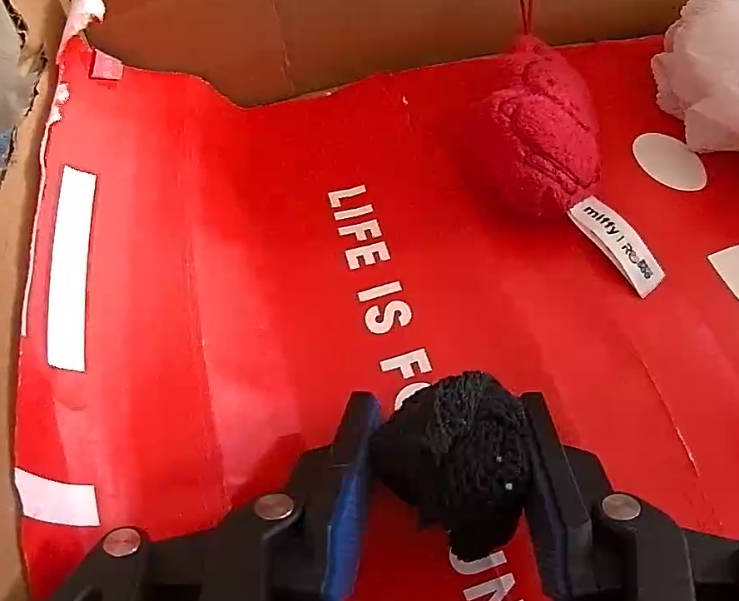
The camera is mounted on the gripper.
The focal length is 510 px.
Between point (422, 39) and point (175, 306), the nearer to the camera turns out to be point (175, 306).
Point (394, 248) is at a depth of 6.1 inches.
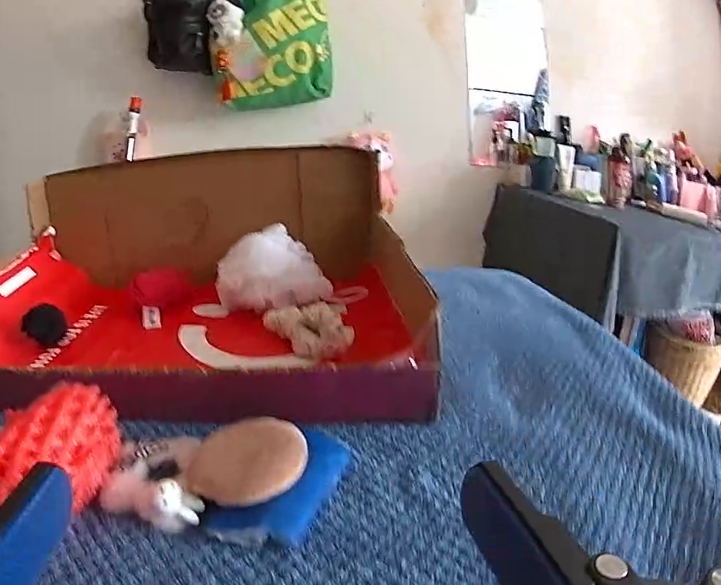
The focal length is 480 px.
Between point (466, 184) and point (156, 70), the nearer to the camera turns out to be point (156, 70).
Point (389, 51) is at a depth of 52.7 inches.
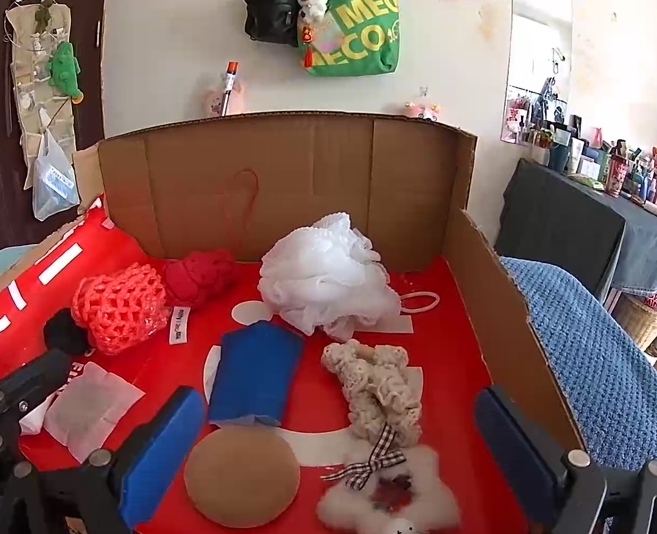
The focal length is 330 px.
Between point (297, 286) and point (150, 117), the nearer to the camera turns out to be point (297, 286).
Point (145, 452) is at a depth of 2.5 inches.
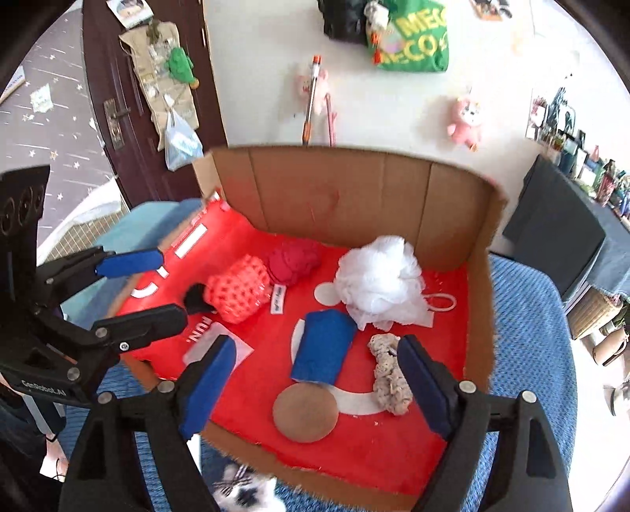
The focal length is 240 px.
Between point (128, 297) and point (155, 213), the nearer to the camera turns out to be point (128, 297).
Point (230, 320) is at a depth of 8.9 inches.
